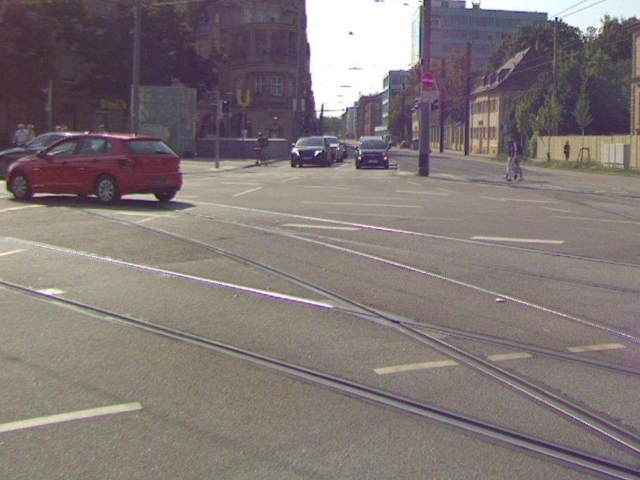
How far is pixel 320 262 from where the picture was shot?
8.99m

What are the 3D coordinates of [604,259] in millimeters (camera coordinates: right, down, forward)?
(3470, 257, 9251)

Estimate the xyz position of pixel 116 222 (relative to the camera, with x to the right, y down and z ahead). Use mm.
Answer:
(-3138, -318, 13392)

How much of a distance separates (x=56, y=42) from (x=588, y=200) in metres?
55.1

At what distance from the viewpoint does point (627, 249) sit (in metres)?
9.82

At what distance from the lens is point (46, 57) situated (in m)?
55.1

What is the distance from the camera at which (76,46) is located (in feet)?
195

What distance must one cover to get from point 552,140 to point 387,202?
5391cm

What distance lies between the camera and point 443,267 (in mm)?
8748

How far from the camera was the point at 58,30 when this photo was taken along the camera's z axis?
59875 mm

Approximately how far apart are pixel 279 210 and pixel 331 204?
1406 millimetres

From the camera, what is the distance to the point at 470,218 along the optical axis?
1355 cm

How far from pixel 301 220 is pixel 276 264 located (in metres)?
4.53

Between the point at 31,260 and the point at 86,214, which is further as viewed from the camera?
the point at 86,214

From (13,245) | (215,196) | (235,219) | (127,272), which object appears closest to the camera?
(127,272)

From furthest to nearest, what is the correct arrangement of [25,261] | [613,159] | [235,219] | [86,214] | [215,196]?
1. [613,159]
2. [215,196]
3. [86,214]
4. [235,219]
5. [25,261]

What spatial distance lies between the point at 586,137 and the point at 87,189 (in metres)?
47.4

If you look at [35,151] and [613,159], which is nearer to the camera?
[35,151]

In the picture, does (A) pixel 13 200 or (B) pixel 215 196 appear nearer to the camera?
(A) pixel 13 200

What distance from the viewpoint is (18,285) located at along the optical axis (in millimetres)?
7887

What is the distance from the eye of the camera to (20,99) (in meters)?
56.7

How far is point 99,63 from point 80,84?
3930mm

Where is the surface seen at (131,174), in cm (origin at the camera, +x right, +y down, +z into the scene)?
(-370, -131, 1684)
